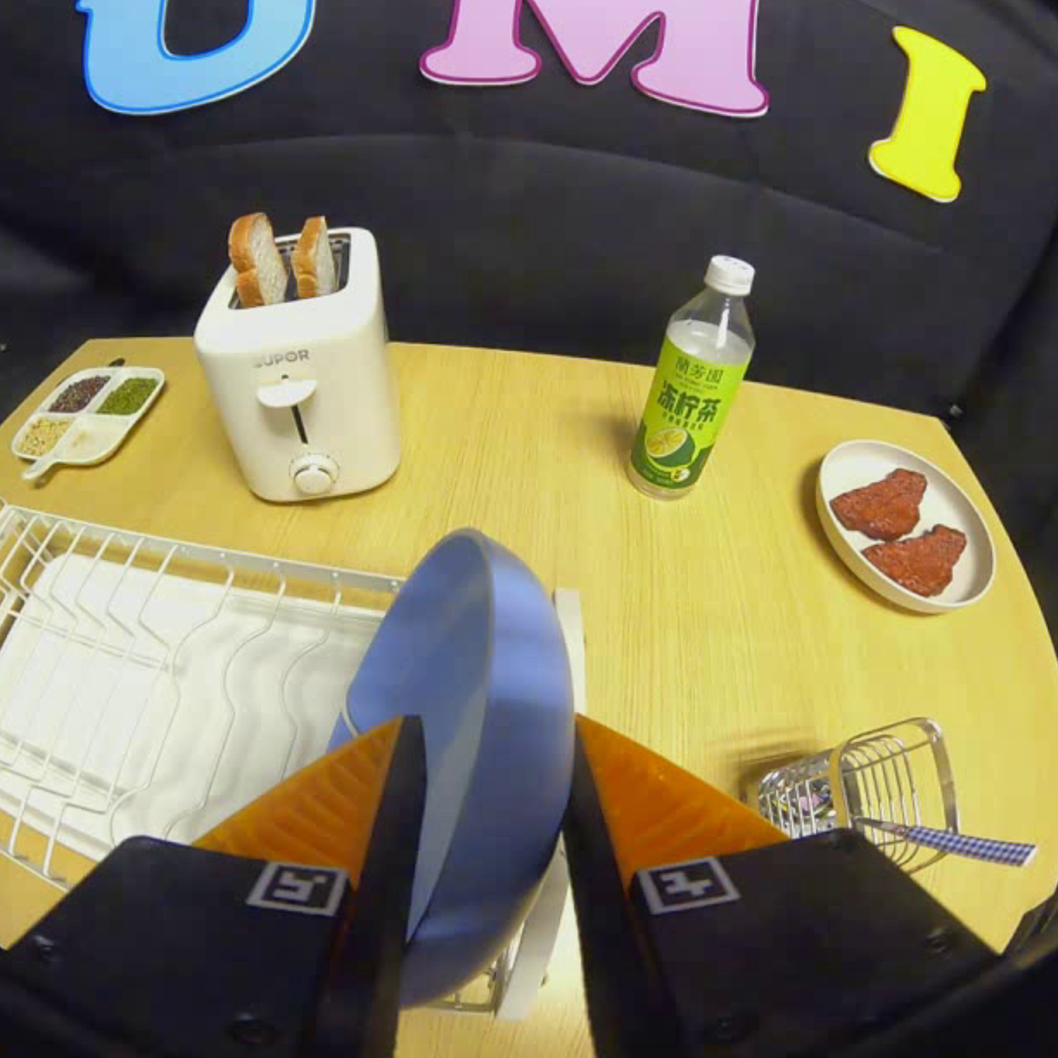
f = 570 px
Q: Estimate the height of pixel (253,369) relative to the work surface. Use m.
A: It's 0.145 meters up.
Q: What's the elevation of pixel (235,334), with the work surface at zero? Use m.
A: It's 0.164 meters up.
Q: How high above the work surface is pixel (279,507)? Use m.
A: Its height is 0.000 meters.
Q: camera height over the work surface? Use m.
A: The camera is at 0.334 meters.
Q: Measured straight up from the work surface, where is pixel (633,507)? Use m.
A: Its height is 0.000 meters.
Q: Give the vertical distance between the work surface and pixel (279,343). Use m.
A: Its height is 0.159 meters.
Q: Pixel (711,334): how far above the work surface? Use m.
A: Its height is 0.161 meters.
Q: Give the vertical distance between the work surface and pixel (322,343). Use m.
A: Its height is 0.155 meters.
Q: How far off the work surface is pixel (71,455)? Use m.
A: Its height is 0.017 meters.
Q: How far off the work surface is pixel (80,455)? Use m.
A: Its height is 0.018 meters.
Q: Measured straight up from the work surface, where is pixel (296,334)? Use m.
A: It's 0.162 meters up.
